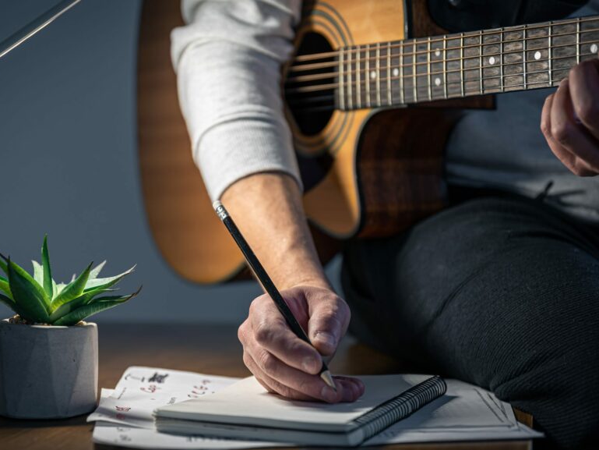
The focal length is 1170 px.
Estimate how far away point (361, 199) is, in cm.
131.7
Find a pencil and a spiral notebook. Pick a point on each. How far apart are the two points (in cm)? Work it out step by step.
Pencil: pixel (269, 285), depth ≈ 89.7 cm
Spiral notebook: pixel (301, 417), depth ≈ 83.0 cm
Gap in the image plane ≈ 9.3 cm
Depth gap = 89.7 - 83.0 = 6.7 cm
Distance = √(gap in the image plane² + depth gap²) = √(9.3² + 6.7²) = 11.5 cm
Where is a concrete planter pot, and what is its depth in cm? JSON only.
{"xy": [45, 370], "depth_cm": 89.5}
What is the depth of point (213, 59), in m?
1.32
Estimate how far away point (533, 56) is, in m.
1.06
